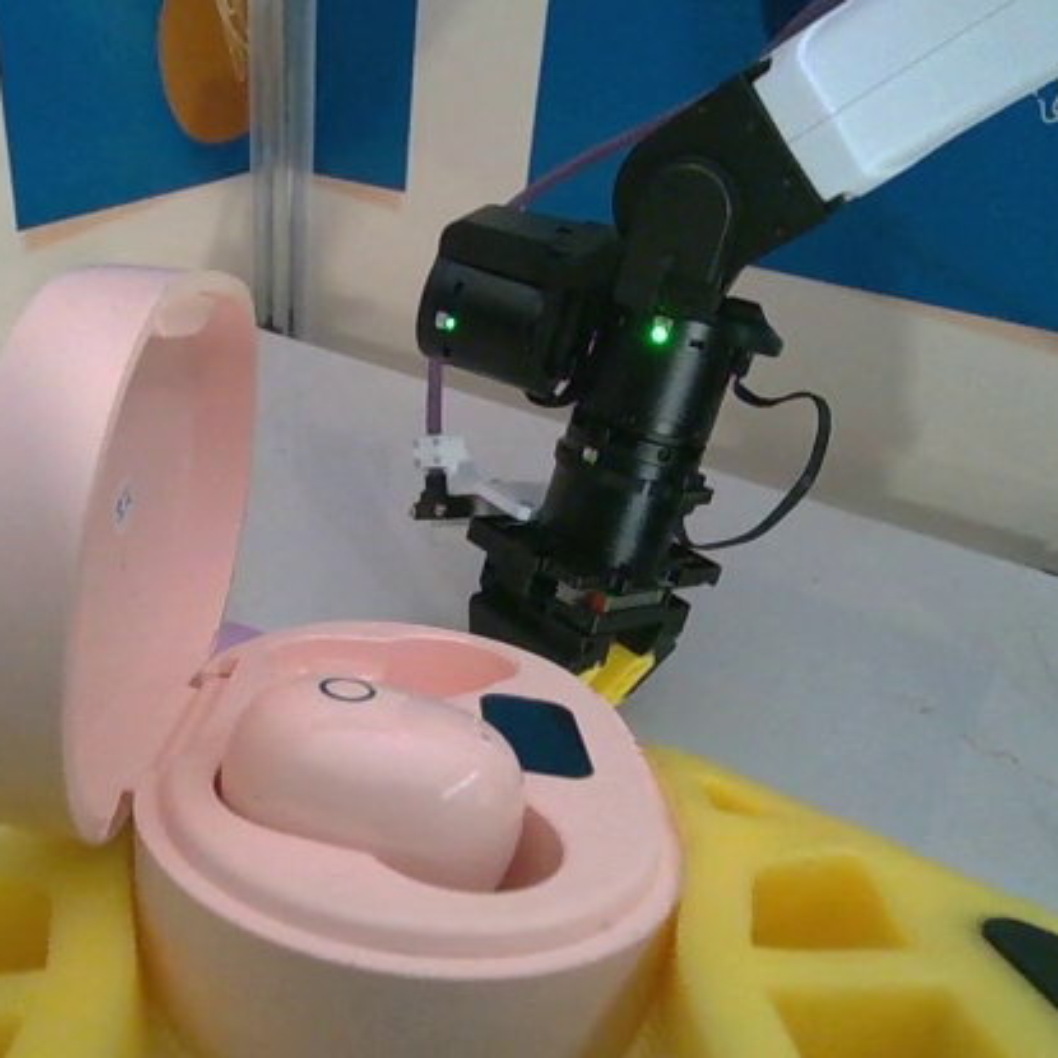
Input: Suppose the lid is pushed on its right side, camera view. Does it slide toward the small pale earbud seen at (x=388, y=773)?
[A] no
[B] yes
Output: A
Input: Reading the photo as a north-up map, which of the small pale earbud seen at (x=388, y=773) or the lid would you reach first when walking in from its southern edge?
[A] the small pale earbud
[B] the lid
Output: A
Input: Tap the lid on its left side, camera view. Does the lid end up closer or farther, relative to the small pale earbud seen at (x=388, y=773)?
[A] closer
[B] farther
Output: A
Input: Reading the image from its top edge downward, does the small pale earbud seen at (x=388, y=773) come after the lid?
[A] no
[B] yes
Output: B
